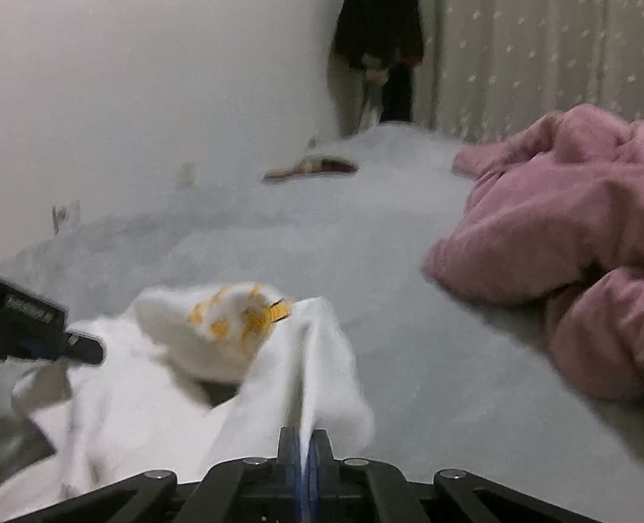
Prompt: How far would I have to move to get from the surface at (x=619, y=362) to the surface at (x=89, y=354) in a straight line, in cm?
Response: 40.6cm.

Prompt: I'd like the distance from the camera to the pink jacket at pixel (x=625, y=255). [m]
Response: 0.323m.

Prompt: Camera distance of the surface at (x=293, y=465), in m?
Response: 0.095m.

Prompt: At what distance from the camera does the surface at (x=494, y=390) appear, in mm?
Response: 344mm.

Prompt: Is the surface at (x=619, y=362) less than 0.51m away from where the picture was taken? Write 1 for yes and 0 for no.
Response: 1

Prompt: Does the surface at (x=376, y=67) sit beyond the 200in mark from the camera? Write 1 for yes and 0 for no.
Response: 0

